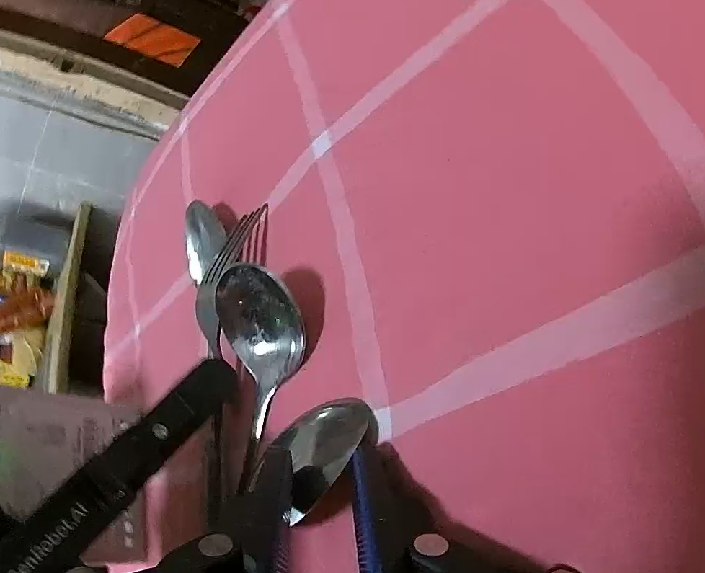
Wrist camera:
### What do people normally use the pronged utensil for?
A fork is normally used for picking up food and eating it.

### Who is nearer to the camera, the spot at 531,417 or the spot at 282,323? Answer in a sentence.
Of the spot at 531,417 and the spot at 282,323, nearest the camera position is the spot at 531,417.

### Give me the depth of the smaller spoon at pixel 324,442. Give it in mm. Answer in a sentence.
The z-distance from the camera to the smaller spoon at pixel 324,442 is 113 millimetres.

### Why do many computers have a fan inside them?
The fan moves air to carry heat away from parts such as the processor.

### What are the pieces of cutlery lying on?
A pink cloth with pale crossing lines

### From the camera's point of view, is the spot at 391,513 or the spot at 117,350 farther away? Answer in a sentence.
Measured from the camera, the farther of the spot at 117,350 and the spot at 391,513 is the spot at 117,350.

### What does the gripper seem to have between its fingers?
A metal spoon

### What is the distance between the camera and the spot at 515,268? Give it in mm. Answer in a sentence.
Looking through the camera, the spot at 515,268 is about 98 millimetres away.

